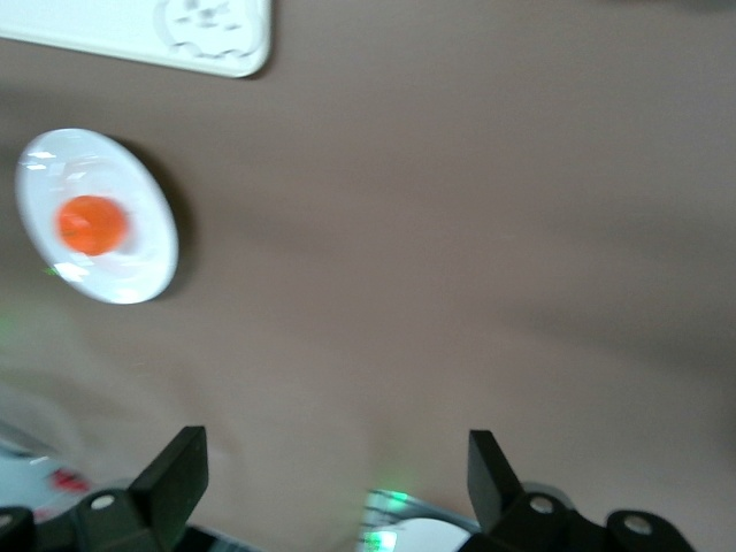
| the spot at (121, 37) z-depth (centimeters) | 47.7 |
| the orange seen at (91, 225) minus the spot at (587, 43) depth (centimeters) | 15.6 |
| the plate seen at (140, 267) or the spot at (680, 98) farther away | plate seen at (140, 267) |
| the spot at (234, 522) range from camera (centimeters) | 77.7 |
